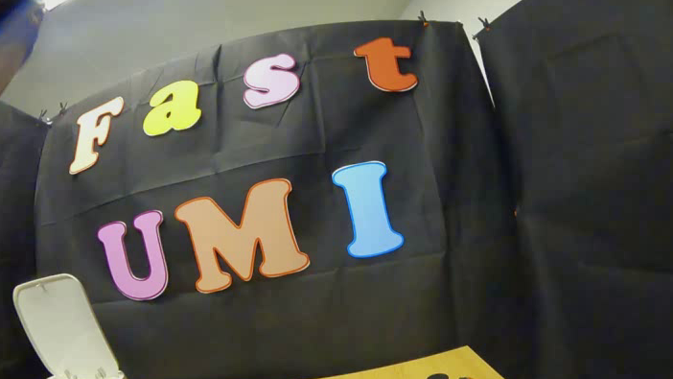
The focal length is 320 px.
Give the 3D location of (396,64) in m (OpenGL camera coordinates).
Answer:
(0.186, 0.504, -1.012)

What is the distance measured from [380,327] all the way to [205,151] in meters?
0.78

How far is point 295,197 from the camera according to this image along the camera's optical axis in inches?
34.09

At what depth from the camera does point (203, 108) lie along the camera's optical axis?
97.0 centimetres

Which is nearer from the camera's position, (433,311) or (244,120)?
(433,311)

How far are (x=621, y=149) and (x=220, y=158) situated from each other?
102.9 centimetres

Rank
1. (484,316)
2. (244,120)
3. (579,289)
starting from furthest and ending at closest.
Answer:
(244,120) → (484,316) → (579,289)

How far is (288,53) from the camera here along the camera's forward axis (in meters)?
1.03

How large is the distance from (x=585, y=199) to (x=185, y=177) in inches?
42.84

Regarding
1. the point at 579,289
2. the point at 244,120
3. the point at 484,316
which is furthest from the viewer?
the point at 244,120

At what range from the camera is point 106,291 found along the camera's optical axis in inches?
31.09

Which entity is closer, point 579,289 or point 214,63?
point 579,289

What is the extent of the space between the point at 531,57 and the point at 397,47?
475mm

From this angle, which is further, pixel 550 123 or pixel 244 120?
pixel 244 120

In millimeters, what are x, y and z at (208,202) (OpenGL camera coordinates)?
(-367, -24, -864)

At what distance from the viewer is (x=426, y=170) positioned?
88.6cm

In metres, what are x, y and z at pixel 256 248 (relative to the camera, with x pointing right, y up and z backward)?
(-0.218, -0.169, -0.825)

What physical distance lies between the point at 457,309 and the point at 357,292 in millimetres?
292

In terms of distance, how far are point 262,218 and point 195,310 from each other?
35.6 centimetres

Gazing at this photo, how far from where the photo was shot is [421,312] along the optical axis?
30.08 inches

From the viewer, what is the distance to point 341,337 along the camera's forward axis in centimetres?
74.7

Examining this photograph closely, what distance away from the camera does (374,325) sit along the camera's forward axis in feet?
2.48

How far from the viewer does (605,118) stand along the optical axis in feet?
1.66
